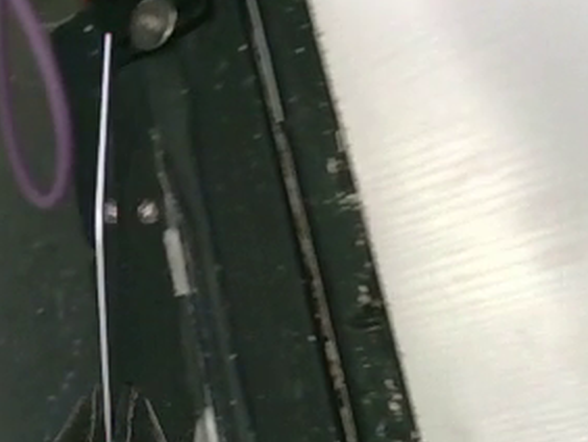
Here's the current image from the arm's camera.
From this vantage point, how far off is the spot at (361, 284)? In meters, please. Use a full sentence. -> The spot at (361, 284) has a depth from the camera of 0.367 meters.
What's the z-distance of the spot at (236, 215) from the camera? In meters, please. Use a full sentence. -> The z-distance from the camera to the spot at (236, 215) is 0.403 meters.
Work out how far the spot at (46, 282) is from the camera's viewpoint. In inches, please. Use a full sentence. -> The distance from the camera to the spot at (46, 282) is 18.1 inches.
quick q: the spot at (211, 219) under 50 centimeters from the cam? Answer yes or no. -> yes
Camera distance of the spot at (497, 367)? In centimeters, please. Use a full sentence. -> The z-distance from the camera to the spot at (497, 367) is 33.0 centimeters.
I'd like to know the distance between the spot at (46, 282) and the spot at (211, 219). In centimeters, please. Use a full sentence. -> Measured in 3D, the distance from the spot at (46, 282) to the spot at (211, 219) is 11.9 centimeters.
